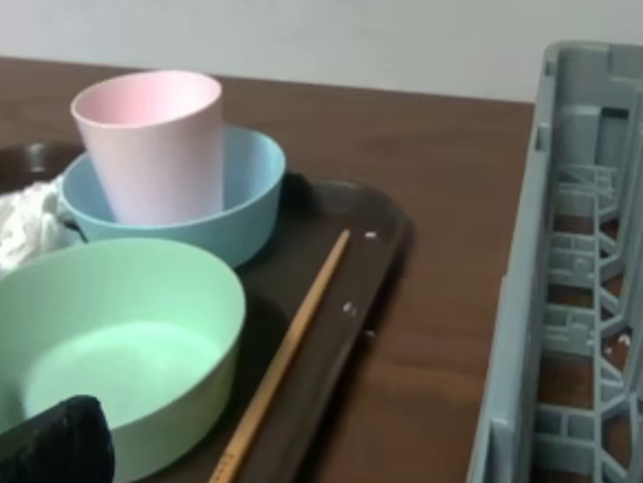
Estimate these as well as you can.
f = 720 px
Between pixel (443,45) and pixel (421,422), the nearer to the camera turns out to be pixel (421,422).
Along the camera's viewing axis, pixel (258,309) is 380 mm out.
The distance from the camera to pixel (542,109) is 344 mm.
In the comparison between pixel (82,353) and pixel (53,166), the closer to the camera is pixel (82,353).
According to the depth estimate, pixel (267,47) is 639 mm from the camera.
